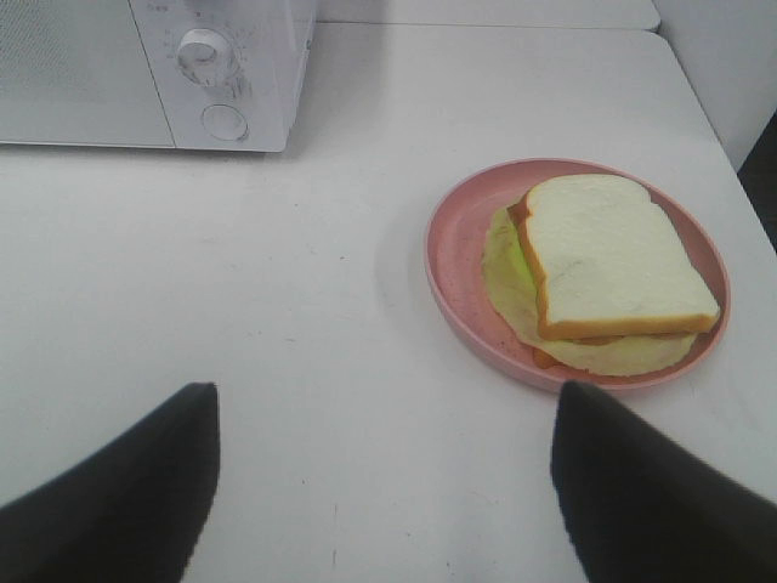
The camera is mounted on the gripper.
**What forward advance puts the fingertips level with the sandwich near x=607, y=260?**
26.7 centimetres.

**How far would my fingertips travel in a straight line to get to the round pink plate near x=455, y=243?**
34.6 centimetres.

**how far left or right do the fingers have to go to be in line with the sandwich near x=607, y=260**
Right: 14.8 centimetres.

